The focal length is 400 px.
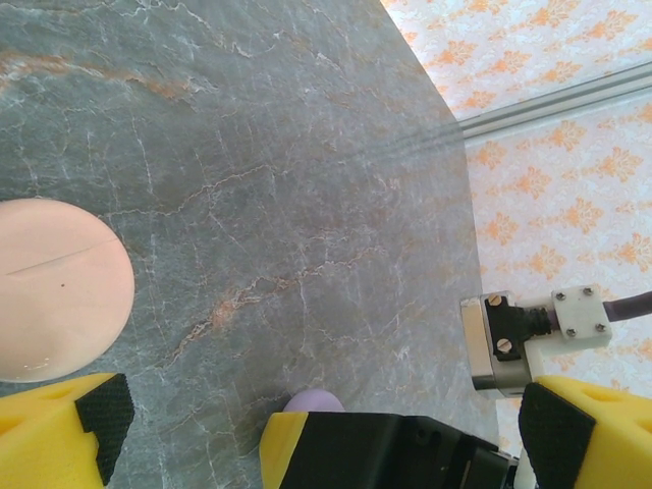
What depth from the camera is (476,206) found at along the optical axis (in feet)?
2.43

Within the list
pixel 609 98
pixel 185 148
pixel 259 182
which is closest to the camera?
pixel 185 148

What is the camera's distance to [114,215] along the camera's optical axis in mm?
143

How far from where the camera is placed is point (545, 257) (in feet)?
2.17

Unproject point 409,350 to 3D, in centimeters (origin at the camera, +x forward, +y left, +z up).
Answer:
(35.1, -7.7, -9.2)

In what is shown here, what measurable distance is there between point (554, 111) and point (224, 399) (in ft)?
2.38

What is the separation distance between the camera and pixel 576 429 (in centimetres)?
7.2

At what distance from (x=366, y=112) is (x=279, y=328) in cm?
22.2

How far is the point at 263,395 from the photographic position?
193 mm

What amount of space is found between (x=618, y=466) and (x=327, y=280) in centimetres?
19.9

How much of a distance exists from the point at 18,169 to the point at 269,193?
11.8 cm

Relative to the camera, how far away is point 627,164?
0.62m

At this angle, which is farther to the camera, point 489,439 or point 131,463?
point 489,439

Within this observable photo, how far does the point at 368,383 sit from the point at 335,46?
10.27 inches

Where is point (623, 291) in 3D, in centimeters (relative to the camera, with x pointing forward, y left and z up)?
(59.6, -45.5, -7.0)

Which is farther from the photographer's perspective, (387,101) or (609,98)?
(609,98)

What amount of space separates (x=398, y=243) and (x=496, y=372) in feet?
0.70

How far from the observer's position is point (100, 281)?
115mm

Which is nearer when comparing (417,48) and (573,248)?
(417,48)

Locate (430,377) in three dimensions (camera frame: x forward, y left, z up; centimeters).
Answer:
(38.7, -10.6, -12.8)

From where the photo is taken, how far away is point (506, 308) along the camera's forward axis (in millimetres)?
157

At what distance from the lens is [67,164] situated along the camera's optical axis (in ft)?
0.43

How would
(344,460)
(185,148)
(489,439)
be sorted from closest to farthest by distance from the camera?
1. (344,460)
2. (185,148)
3. (489,439)
